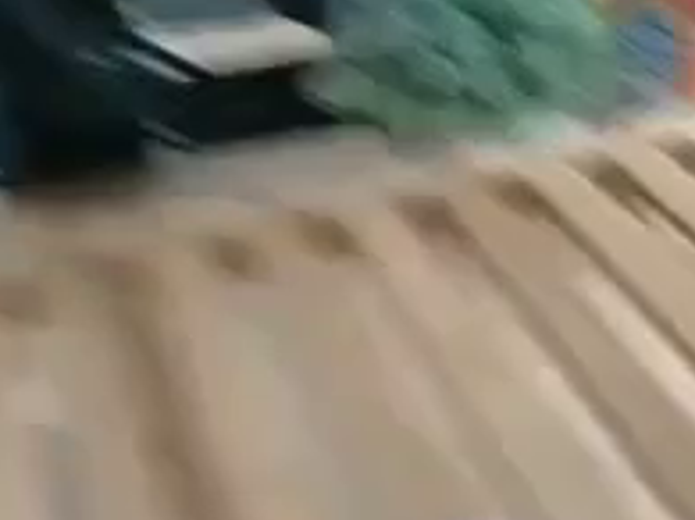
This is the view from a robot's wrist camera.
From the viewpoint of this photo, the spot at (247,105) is 71.4 centimeters away.
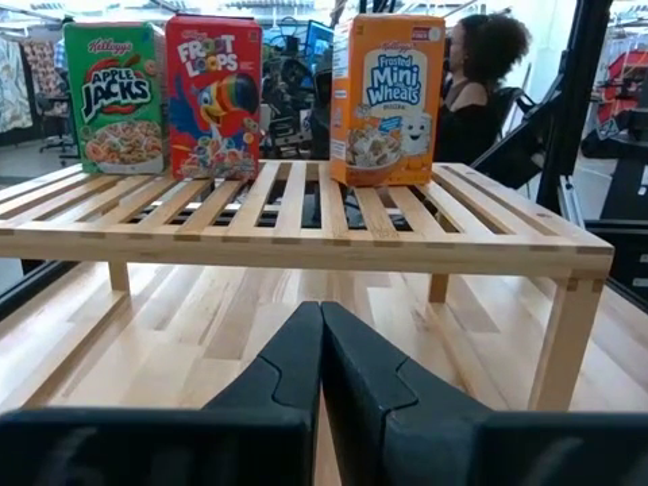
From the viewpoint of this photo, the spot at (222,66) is 34.3 centimeters away.
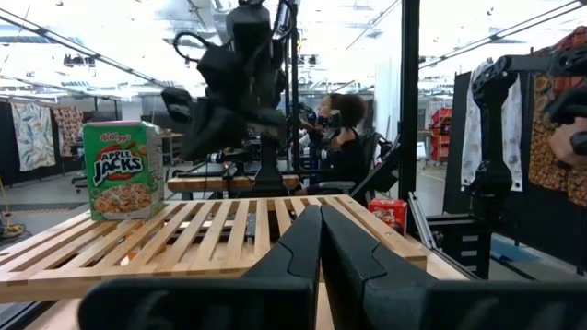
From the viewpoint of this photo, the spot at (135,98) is 524.4 centimeters away.
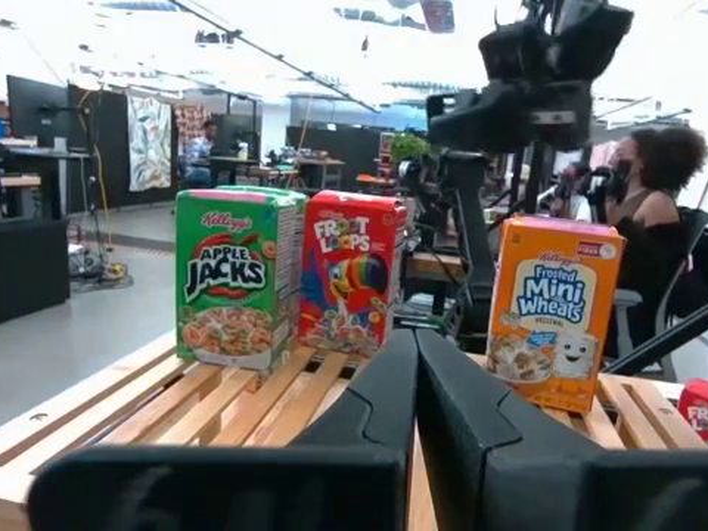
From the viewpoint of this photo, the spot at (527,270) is 30.6 centimeters away.
